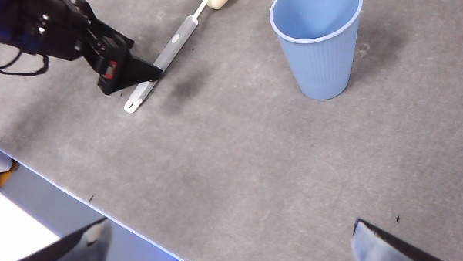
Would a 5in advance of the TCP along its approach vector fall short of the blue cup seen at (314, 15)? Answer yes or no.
Yes
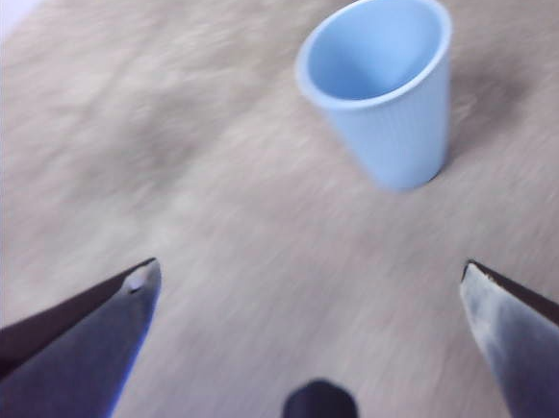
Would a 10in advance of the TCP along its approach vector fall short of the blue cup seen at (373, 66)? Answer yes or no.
No
